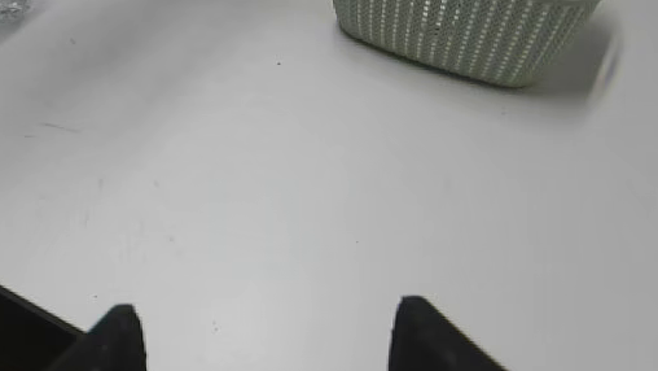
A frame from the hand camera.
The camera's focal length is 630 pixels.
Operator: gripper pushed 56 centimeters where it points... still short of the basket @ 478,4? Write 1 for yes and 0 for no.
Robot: 0
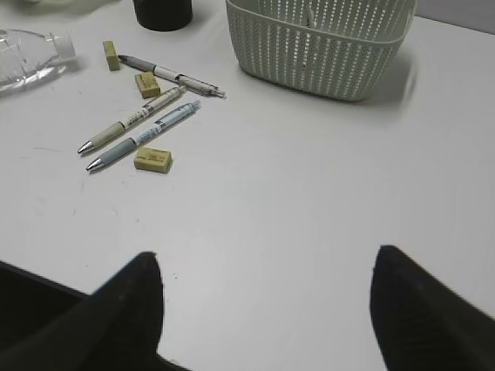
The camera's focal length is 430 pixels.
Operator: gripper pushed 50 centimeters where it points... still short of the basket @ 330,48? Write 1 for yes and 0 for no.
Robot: 0
